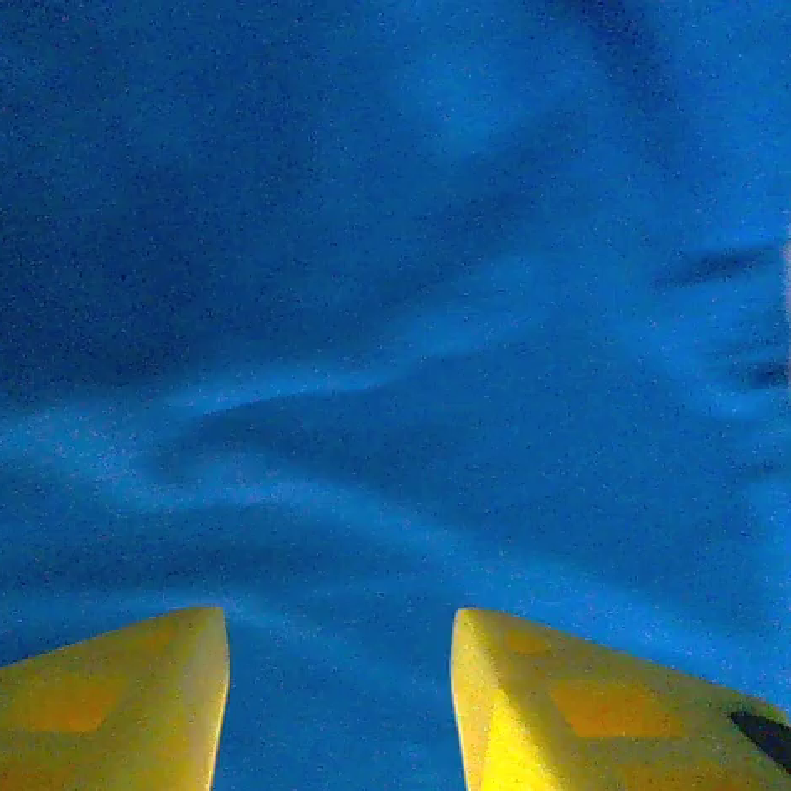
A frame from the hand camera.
Self-check: in my camera frame, up or down to aim at the blue cloth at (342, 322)?
up
Tell me whether the jaws would still fall short of the blue cloth once pushed 3.4 cm along their axis. Yes or no?
yes
